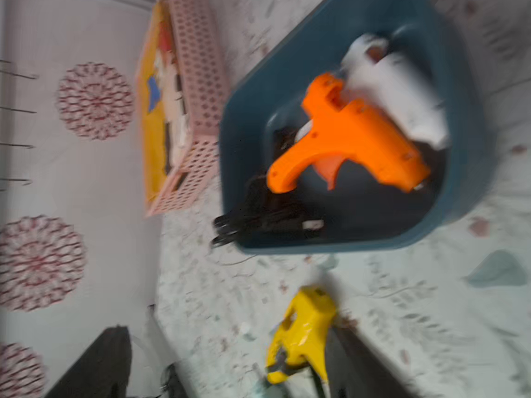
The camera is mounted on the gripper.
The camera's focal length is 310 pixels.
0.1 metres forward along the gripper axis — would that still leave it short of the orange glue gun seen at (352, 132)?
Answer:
yes
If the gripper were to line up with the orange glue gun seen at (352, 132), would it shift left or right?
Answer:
right
